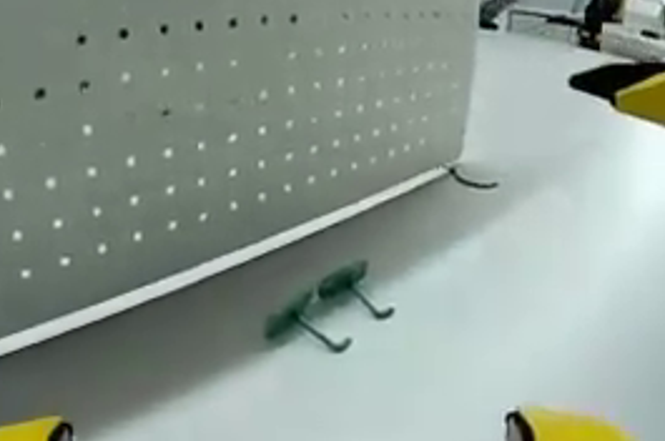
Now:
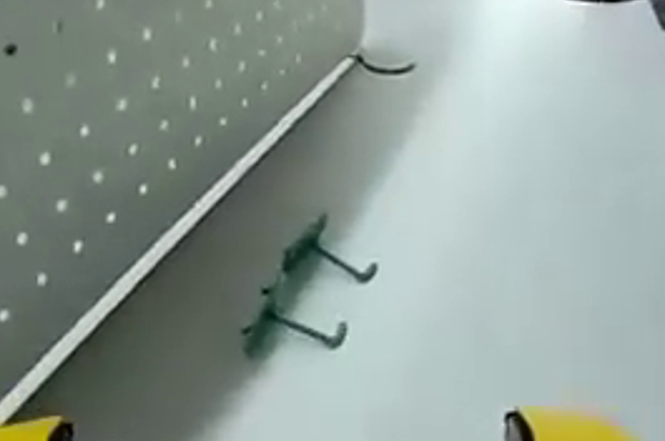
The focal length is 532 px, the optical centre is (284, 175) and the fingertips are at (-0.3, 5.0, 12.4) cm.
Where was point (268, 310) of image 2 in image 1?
[294, 311]
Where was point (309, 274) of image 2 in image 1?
[339, 304]
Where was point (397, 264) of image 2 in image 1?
[414, 313]
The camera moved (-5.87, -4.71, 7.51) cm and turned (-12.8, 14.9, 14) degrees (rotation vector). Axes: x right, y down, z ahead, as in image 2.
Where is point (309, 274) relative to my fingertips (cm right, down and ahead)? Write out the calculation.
Match in image 1: (339, 304)
Lens distortion: small
Corrected for the turn = (339, 304) rotated by (12.8, -14.9, -14) degrees = (216, 183)
Disparity in x = 216 − 309 = -93 px
Pixels from centre = 216 − 284 = -68 px
Depth = (focal length × move right − pixels from centre × move ahead) ÷ disparity = (532 × (-5.87) − (-68) × 7.51) ÷ (-93) = (-3122.84 − (-510.68)) ÷ (-93) = -2612.16 ÷ (-93) = 28.1 cm
Right of the camera = (x − centre x) × depth ÷ focal length = (309 − 284) × 28.1 ÷ 532 = 1.3 cm
Down from the camera = (y − centre y) × depth ÷ focal length = (274 − 175) × 28.1 ÷ 532 = 5.2 cm
Offset = (right, down, depth) − fingertips = (1.3, 5.2, 28.1) − (-0.3, 5.0, 12.4) = (1.6, 0.2, 15.7) cm
Would the fingertips close on that exact spot? no
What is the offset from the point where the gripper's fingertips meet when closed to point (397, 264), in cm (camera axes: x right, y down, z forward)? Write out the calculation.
Match in image 1: (414, 313)
Lens distortion: small
Corrected for the turn = (414, 313) rotated by (12.8, -14.9, -14) degrees = (286, 172)
Disparity in x = 286 − 397 = -111 px
Pixels from centre = 286 − 284 = 2 px
Depth = (focal length × move right − pixels from centre × move ahead) ÷ disparity = (532 × (-5.87) − 2 × 7.51) ÷ (-111) = (-3122.84 − 15.02) ÷ (-111) = -3137.86 ÷ (-111) = 28.3 cm
Right of the camera ≈ 6.2 cm
Down from the camera ≈ 4.8 cm
Offset = (right, down, depth) − fingertips = (6.2, 4.8, 28.3) − (-0.3, 5.0, 12.4) = (6.5, -0.2, 15.9) cm
Would the fingertips close on that exact spot? no
